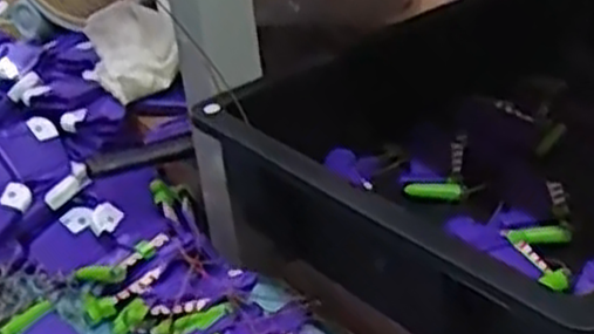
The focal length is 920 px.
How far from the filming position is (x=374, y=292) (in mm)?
524

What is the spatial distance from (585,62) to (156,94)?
1.202ft

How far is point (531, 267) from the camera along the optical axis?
1.753 ft

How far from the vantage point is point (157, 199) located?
2.428 ft

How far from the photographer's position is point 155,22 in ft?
2.703

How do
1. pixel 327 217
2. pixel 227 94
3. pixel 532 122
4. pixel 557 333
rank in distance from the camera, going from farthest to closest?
pixel 532 122
pixel 227 94
pixel 327 217
pixel 557 333

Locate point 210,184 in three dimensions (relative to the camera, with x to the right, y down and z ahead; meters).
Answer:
(-0.064, 0.013, 0.685)

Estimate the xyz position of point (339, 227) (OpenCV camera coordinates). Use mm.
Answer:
(23, 34, 502)

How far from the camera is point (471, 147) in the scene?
26.58 inches

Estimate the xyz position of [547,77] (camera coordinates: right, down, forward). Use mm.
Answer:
(206, -73, 744)

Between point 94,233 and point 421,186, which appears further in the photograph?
point 94,233

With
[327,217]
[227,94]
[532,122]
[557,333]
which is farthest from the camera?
[532,122]

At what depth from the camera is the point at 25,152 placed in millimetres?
794

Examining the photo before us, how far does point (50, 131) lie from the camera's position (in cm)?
79.9

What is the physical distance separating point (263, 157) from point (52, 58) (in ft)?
1.411

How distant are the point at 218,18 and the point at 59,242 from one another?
0.790 feet

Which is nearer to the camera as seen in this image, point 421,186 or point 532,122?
point 421,186

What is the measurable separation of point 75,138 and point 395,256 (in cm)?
38.6

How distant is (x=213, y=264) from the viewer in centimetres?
63.7

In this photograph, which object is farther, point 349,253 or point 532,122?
point 532,122

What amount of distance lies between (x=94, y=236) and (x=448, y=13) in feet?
1.053

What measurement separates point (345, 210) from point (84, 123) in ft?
1.192

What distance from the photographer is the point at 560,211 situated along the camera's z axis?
57.4 cm
